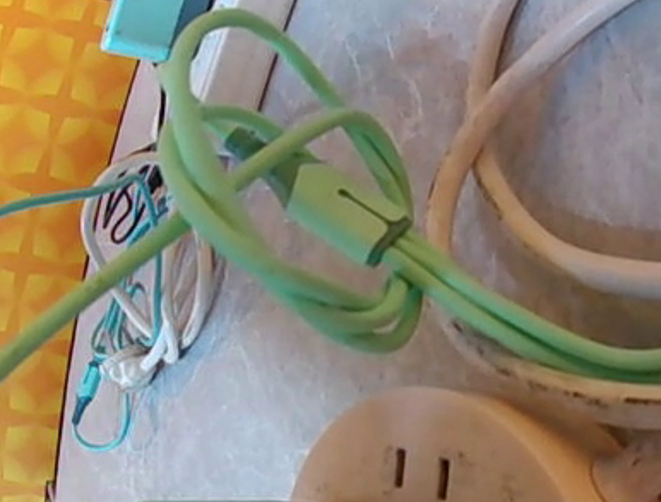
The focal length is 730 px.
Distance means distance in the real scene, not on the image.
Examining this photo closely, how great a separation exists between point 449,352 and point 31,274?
567 millimetres

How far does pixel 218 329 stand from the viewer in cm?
32.2

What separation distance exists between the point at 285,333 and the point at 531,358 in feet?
0.492

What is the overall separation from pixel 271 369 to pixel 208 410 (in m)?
0.064

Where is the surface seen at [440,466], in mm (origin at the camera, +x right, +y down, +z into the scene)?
(21, 41, 132)

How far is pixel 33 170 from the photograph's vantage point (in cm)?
64.2

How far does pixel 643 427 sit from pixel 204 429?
243 millimetres

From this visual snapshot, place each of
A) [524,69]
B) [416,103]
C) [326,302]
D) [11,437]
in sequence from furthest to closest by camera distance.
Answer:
[11,437], [416,103], [524,69], [326,302]

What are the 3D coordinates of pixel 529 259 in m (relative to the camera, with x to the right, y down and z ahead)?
(0.047, 0.001, 0.168)

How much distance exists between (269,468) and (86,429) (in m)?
0.328

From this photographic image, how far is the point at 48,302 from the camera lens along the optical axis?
0.664m

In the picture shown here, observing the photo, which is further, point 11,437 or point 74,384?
point 11,437

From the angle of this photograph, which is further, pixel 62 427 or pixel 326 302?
pixel 62 427

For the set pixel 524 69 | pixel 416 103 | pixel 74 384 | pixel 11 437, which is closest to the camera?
pixel 524 69

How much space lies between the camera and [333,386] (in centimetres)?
23.2

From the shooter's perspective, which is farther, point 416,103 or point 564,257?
point 416,103

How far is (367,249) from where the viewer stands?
13.3 cm

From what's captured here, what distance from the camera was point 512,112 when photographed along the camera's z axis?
0.603 feet

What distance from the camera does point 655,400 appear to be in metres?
0.105

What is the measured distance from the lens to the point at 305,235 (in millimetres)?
267

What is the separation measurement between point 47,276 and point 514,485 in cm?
62.5

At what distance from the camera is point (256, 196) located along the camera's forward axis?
1.028ft

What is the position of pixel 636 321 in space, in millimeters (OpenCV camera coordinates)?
(62, 13, 137)
